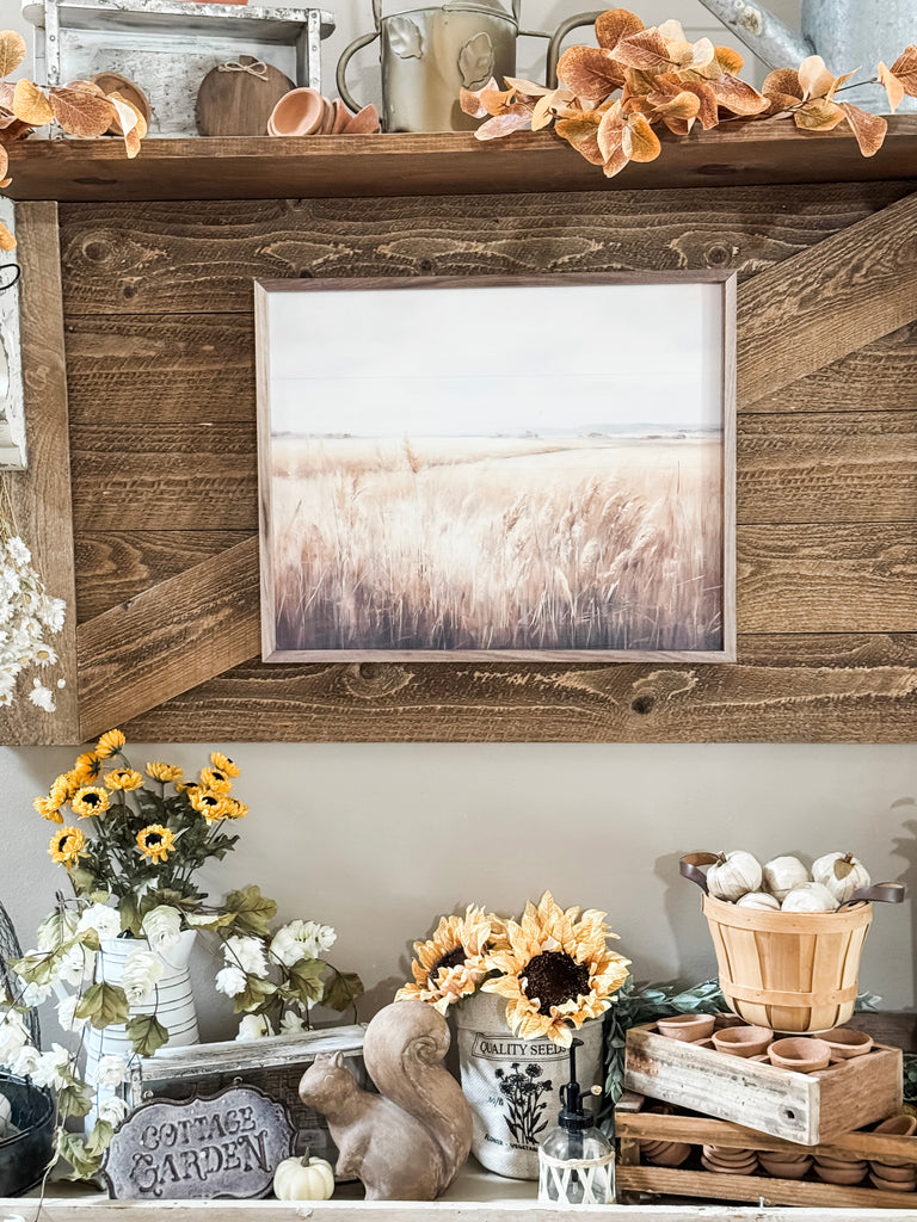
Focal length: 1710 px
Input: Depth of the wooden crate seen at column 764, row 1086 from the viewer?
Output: The depth is 171.3 centimetres.
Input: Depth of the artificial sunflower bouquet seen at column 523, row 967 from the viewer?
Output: The depth is 183.3 centimetres.
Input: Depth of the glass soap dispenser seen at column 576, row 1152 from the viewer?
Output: The depth is 173.4 centimetres.
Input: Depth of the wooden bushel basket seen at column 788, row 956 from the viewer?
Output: The depth is 177.0 centimetres.
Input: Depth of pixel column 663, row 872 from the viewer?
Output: The depth is 200.6 centimetres.
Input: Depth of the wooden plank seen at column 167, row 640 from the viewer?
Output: The depth is 201.5 centimetres.
